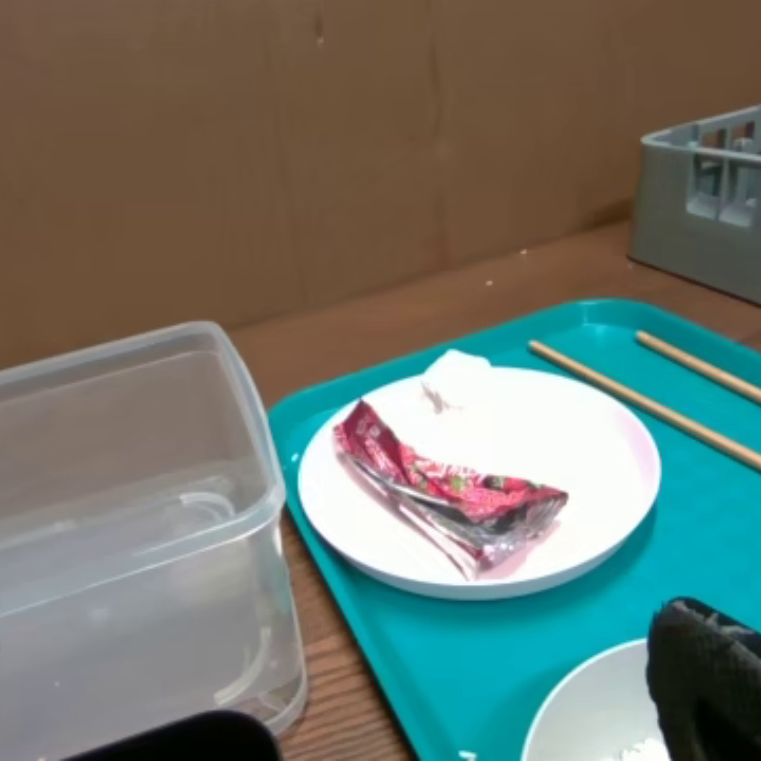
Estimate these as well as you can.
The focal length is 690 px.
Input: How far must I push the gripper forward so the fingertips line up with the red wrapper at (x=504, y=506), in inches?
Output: About 7.8in, forward only.
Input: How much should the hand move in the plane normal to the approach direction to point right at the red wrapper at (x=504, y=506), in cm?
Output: The gripper should go 8.6cm right and 12.6cm down.
